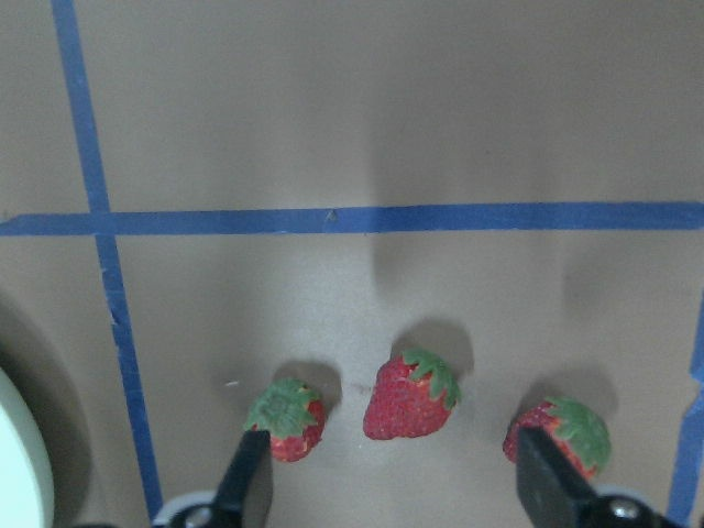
Query: Looking at this photo, is the spot at pixel (306, 359) farther from the camera than the spot at pixel (561, 42)? Answer yes or no.
Result: yes
Query: How far is the spot at pixel (63, 306) from where the picture was taken in cm? No need to be exact. Tell me briefly.
Result: 23 centimetres from the camera.
Query: Give me the range from the camera to the spot at pixel (329, 112). Give it in cm. No need to be exact. Tell me briefly.
Result: It's about 19 centimetres away.
Query: So how far is the spot at pixel (63, 306) from the spot at pixel (329, 112) in cm? No need to be exact. Tell me briefly.
Result: Somewhere around 15 centimetres.
Query: Is the spot at pixel (402, 364) at a shallower depth than the spot at pixel (74, 274)? Answer yes or no.
Result: yes
Query: I'm checking: the spot at pixel (491, 342) further than 9 centimetres from the camera? Answer yes or no.
Result: yes
